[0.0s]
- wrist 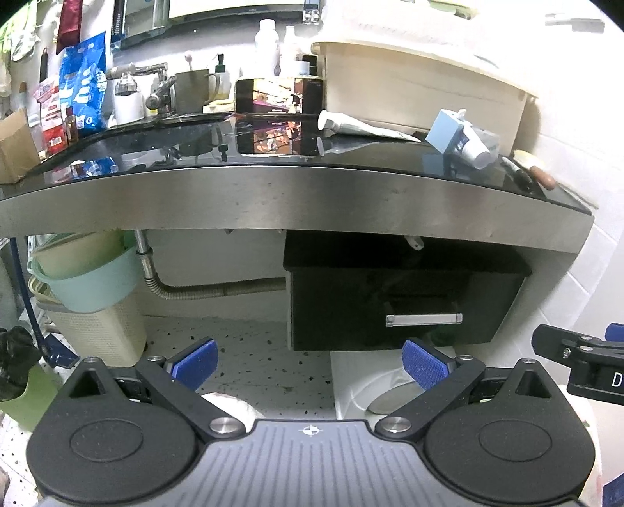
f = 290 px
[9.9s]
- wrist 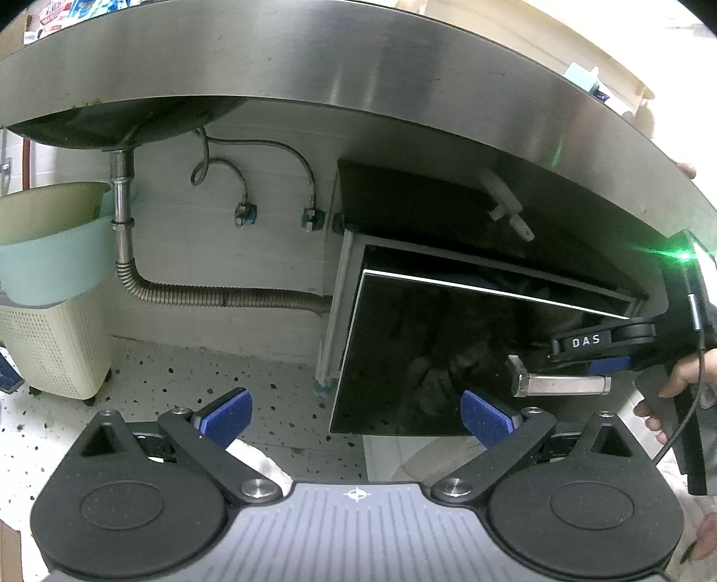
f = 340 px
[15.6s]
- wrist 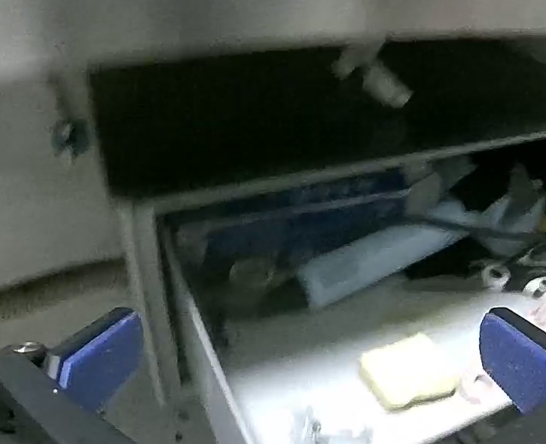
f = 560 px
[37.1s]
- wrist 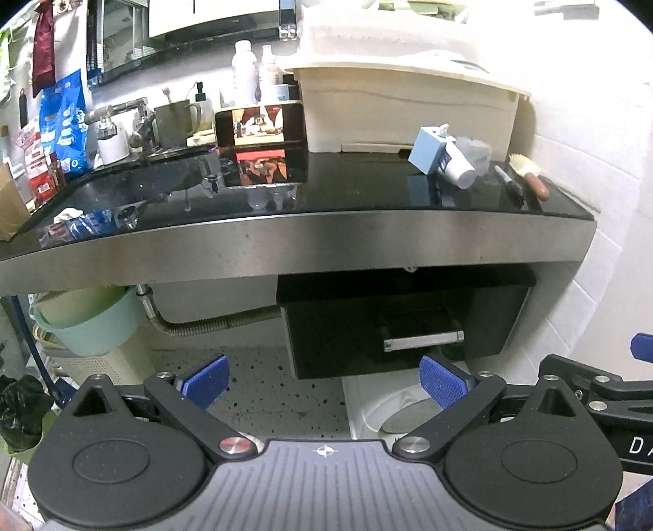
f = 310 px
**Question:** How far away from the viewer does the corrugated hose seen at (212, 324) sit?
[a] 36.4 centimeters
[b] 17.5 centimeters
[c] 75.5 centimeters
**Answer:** [c]

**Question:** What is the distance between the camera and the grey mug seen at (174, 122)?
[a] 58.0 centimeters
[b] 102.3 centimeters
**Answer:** [a]

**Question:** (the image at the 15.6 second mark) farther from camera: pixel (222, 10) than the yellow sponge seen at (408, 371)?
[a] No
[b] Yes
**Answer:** [a]

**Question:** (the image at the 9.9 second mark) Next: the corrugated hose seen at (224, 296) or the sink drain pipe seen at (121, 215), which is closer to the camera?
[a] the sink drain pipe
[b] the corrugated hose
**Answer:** [a]

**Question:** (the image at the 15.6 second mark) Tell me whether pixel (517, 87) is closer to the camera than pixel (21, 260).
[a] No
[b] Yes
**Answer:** [b]

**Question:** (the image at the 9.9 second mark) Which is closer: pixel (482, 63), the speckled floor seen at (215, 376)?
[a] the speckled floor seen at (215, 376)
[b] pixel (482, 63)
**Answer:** [b]

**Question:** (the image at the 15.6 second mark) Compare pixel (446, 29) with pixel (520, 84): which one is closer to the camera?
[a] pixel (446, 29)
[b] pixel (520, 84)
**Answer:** [a]

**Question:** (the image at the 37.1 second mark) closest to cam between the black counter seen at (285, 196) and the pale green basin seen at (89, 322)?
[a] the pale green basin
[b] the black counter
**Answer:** [b]

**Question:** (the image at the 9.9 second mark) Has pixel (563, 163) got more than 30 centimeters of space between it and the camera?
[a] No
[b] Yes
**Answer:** [a]

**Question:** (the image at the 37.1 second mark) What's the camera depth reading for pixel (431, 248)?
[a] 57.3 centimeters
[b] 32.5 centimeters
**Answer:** [b]

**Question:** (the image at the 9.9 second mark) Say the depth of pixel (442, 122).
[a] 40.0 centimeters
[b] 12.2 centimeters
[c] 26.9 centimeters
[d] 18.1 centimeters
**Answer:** [d]

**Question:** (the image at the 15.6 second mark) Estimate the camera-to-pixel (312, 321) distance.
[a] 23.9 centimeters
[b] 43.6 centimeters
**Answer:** [b]

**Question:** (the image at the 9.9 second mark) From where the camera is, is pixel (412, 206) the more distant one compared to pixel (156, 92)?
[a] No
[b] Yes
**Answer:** [b]

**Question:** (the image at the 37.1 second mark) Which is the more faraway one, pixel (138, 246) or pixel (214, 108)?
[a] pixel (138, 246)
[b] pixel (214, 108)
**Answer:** [b]

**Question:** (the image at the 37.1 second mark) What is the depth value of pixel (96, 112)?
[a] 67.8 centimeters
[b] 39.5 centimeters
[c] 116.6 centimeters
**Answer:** [b]

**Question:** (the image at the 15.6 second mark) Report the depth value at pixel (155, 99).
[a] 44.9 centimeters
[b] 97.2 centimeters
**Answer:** [a]

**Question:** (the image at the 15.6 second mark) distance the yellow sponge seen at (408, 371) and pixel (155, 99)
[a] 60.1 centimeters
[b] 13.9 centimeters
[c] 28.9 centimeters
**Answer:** [c]

